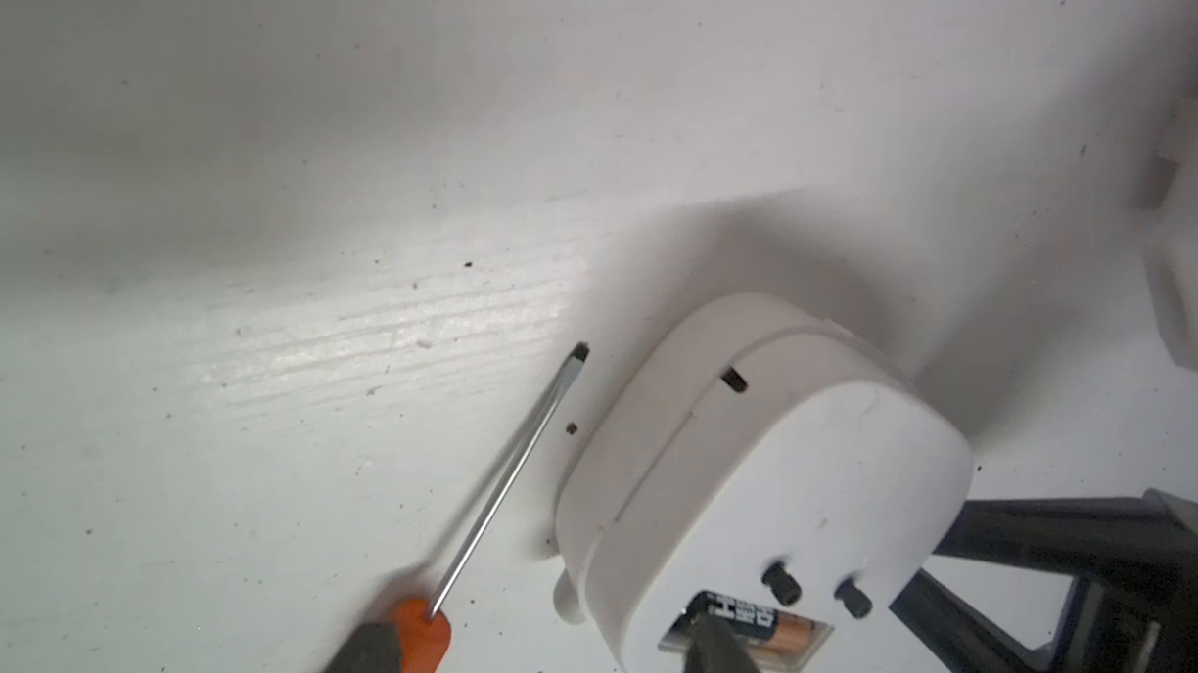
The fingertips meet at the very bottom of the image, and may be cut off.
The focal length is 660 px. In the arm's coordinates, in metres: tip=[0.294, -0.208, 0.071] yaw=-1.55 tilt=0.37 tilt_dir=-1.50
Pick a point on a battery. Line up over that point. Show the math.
Battery: at (765, 627)
Going straight down, the gripper lands at: (446, 403)
Error right in the picture ≈ 0.067 m
Error up in the picture ≈ -0.055 m
Picture right, in the arm's axes = (cos(yaw), sin(yaw)) = (cos(-1.55), sin(-1.55)) = (0.021, -1.000)
Picture up, in the arm's axes = (-sin(yaw), cos(yaw)) = (1.000, 0.021)
Move = error right × picture right + error up × picture up = 0.067 × (0.021, -1.000) + (-0.055) × (1.000, 0.021) = (-0.054, -0.068) m
Goal = tip + move = (0.294, -0.208) + (-0.054, -0.068) = (0.240, -0.276) m
Distance to move = √((-0.054)² + (-0.068)²) = 0.087 m
Lined up before the move (within 0.02 m)? 0.087 ≥ 0.02, so no
